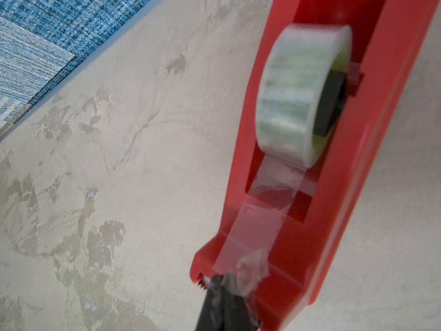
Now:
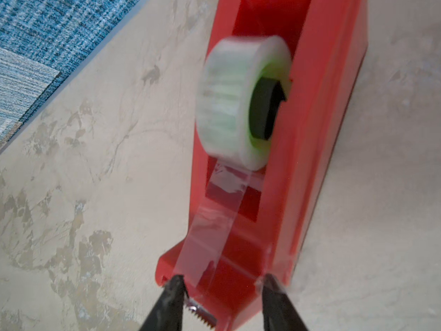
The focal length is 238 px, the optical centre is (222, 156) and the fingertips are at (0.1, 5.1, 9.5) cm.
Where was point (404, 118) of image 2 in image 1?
out of view
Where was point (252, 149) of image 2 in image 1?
[311, 146]
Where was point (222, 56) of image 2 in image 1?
[291, 44]
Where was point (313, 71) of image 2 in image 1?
[389, 66]
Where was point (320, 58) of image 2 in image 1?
[398, 52]
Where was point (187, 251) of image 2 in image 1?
[227, 249]
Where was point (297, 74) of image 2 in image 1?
[368, 69]
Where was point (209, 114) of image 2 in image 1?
[271, 105]
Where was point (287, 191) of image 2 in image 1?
[344, 192]
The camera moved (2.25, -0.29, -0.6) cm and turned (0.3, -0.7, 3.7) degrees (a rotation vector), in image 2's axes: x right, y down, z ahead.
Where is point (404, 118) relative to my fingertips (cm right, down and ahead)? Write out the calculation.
Match in image 1: out of view, so can't triangulate
Depth ≈ 12.6 cm
Right of the camera = (x − centre x) × depth / focal length = (404 − 222) × 12.6 / 238 = 9.6 cm
Down from the camera = (y − centre y) × depth / focal length = (118 − 156) × 12.6 / 238 = -2.0 cm
Offset = (right, down, depth) − fingertips = (9.6, -2.0, 12.6) − (0.1, 5.1, 9.5) = (9.5, -7.1, 3.1) cm
Between the fingers? no
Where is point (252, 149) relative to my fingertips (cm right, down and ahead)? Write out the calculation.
Match in image 1: (311, 146)
Lens distortion: small
Without the rotation = (311, 146) rotated by (-0.3, 0.7, -3.7) degrees = (314, 141)
Parallax in x = 314 − 252 = 62 px
Pixels from centre = 314 − 222 = 92 px
Depth = (focal length × move right − pixels from centre × move ahead) / parallax = (238 × 2.25 − 92 × (-0.6)) / 62 = (535.5 − (-55.2)) / 62 = 590.7 / 62 = 9.5 cm
Right of the camera = (x − centre x) × depth / focal length = (252 − 222) × 9.5 / 238 = 1.2 cm
Down from the camera = (y − centre y) × depth / focal length = (149 − 156) × 9.5 / 238 = -0.3 cm
Offset = (right, down, depth) − fingertips = (1.2, -0.3, 9.5) − (0.1, 5.1, 9.5) = (1.1, -5.4, 0.0) cm
Between the fingers? no
